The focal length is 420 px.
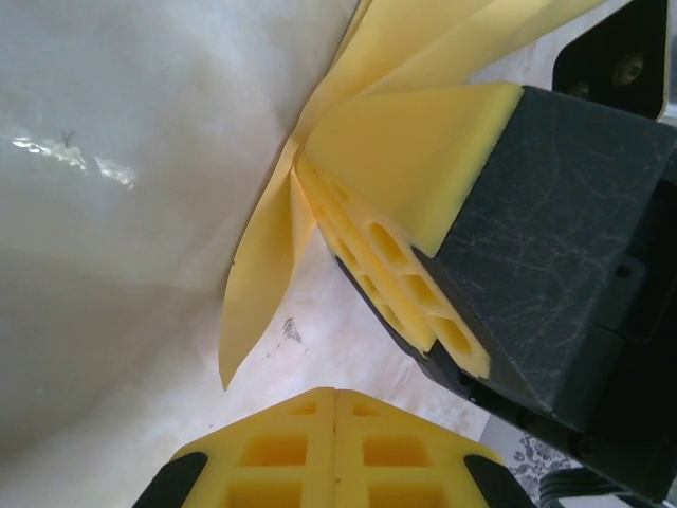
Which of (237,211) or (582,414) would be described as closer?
(582,414)

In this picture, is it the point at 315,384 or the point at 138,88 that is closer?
the point at 138,88

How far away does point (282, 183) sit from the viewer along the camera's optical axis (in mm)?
102

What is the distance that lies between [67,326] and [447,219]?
67 mm

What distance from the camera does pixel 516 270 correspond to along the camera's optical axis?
0.06 m

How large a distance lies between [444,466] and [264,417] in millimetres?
32

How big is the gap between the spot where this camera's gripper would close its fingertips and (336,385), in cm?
7.1

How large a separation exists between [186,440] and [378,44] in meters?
0.11

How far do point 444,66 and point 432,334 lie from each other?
0.225ft

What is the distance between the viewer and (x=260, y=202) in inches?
3.88

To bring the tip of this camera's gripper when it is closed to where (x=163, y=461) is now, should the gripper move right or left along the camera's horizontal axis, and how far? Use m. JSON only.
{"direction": "left", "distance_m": 0.043}

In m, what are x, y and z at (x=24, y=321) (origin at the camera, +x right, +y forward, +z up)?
(-0.050, 0.067, -0.010)

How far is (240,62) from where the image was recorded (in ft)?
0.27

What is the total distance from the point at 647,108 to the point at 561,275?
7.6 centimetres

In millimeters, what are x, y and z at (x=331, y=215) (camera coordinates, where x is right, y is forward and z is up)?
(0, 98, 10)

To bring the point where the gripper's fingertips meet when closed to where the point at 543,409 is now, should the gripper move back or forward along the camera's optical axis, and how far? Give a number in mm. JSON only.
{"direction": "back", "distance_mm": 27}

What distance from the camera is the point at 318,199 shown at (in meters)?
0.10

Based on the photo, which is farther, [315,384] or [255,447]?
[315,384]

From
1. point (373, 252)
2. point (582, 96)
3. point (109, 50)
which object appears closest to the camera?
point (109, 50)

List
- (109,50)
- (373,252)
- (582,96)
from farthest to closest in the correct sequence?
(582,96) → (373,252) → (109,50)

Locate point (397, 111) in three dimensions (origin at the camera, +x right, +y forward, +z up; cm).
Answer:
(1.1, 7.2, 2.5)

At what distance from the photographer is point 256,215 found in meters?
0.10

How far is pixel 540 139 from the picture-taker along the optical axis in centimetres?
6.3

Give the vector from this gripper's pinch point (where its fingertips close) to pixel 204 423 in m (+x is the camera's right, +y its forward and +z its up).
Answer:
(-0.035, 0.016, -0.010)

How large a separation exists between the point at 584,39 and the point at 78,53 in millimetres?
139

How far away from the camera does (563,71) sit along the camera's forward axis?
5.33 inches

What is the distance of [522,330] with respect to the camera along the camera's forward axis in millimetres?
63
